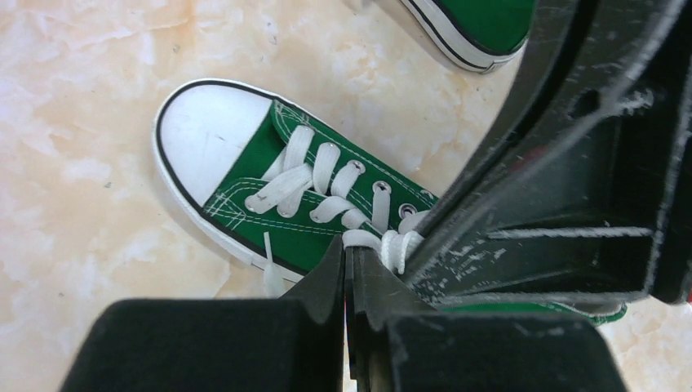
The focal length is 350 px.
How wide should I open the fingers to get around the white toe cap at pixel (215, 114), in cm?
4.7
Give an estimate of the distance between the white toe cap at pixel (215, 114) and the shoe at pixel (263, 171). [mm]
40
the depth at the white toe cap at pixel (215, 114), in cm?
18.6
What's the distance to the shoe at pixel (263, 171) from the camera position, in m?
0.183
